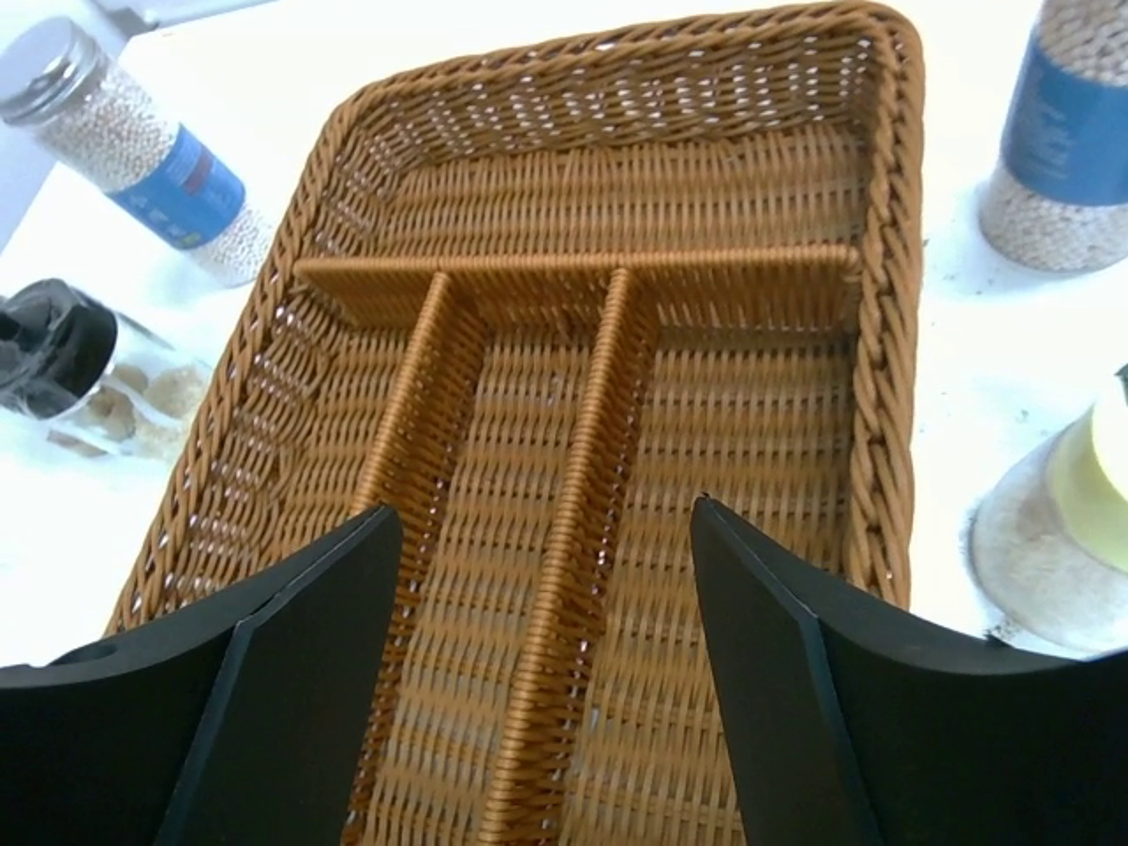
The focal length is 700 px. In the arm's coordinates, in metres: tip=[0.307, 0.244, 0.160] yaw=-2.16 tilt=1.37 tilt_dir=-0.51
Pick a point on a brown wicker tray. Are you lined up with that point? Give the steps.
Brown wicker tray: pixel (589, 282)
Going straight down, the gripper lands at: (679, 632)
Gap right in the image ≈ -0.015 m
Gap up in the image ≈ 0.133 m
Image right, in the arm's axes = (cos(yaw), sin(yaw)) = (cos(-2.16), sin(-2.16)) = (-0.556, -0.831)
Image up, in the arm's axes = (-sin(yaw), cos(yaw)) = (0.831, -0.556)
Move = gap right * image right + gap up * image up = -0.015 * (-0.556, -0.831) + 0.133 * (0.831, -0.556) = (0.119, -0.061) m
New position = tip + move = (0.307, 0.244) + (0.119, -0.061) = (0.426, 0.183) m
Distance to move = sqrt(0.119^2 + (-0.061)^2) = 0.134 m
Lined up (within 0.02 m)? 0.134 >= 0.02, so no
